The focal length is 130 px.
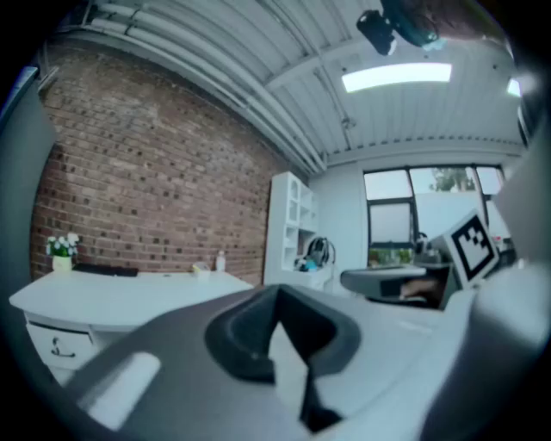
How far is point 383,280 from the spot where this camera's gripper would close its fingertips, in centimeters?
11.8

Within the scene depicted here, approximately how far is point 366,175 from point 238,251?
260.8cm

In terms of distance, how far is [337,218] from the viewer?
7.223 feet

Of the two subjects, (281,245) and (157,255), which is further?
(281,245)

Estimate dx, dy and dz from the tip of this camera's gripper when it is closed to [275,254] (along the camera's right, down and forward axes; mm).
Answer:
(-22, 319, 1309)

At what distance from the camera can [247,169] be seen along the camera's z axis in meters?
1.392

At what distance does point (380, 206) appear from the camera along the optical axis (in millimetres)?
2016

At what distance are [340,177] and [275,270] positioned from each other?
81.77 inches

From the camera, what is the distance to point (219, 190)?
3.673 feet

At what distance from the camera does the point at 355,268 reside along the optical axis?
189.1cm

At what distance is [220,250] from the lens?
1.119m

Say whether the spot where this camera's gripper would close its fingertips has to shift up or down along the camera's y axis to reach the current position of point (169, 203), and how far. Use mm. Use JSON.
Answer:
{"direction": "up", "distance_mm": 181}

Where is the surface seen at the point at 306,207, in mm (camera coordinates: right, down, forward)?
(445, -204, 1855)

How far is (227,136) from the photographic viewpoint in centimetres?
117.3

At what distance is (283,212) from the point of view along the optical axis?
1444 millimetres

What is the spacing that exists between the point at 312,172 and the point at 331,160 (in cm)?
46.9

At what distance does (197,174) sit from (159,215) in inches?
17.66

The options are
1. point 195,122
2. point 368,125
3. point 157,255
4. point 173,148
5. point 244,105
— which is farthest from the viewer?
point 368,125

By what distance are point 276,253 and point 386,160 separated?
2594mm

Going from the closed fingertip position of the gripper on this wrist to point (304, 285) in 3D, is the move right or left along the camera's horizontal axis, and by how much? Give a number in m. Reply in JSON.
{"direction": "right", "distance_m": 0.258}

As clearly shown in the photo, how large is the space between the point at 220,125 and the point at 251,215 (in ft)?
3.378

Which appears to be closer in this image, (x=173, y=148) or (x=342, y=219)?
(x=173, y=148)

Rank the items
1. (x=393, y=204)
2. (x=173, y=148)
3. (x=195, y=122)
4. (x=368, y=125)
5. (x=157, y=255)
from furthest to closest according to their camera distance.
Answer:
1. (x=393, y=204)
2. (x=368, y=125)
3. (x=195, y=122)
4. (x=173, y=148)
5. (x=157, y=255)

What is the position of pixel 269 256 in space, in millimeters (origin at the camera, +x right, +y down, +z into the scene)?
(-84, 406, 1465)

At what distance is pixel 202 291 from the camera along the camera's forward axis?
61.3cm

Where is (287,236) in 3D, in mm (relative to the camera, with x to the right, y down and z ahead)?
(129, 184, 1547)

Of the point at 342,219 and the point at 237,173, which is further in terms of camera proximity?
the point at 342,219
